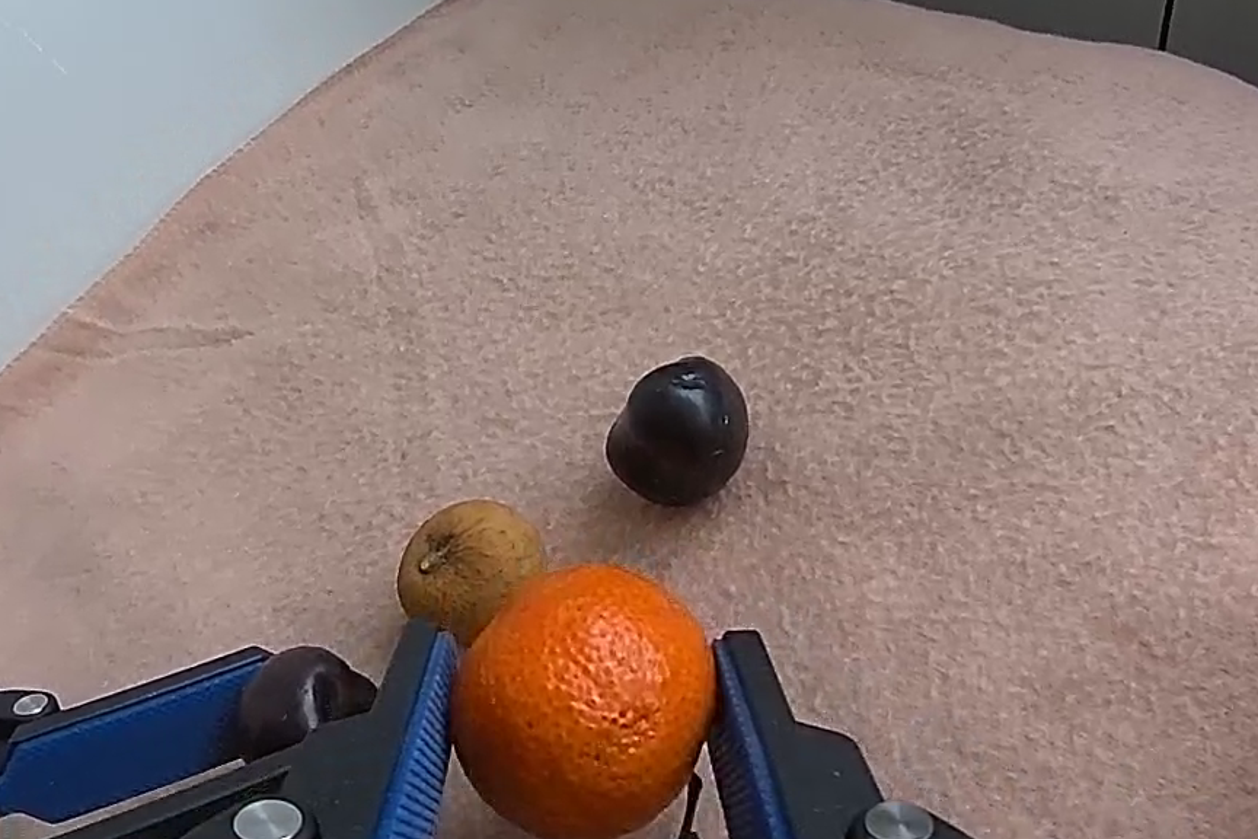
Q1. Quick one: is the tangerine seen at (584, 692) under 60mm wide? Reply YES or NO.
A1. YES

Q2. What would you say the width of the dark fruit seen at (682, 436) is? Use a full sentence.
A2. In reality, the dark fruit seen at (682, 436) is 23mm wide.

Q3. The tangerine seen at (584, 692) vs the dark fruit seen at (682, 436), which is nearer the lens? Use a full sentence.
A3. Of the dark fruit seen at (682, 436) and the tangerine seen at (584, 692), the one nearer the lens is the tangerine.

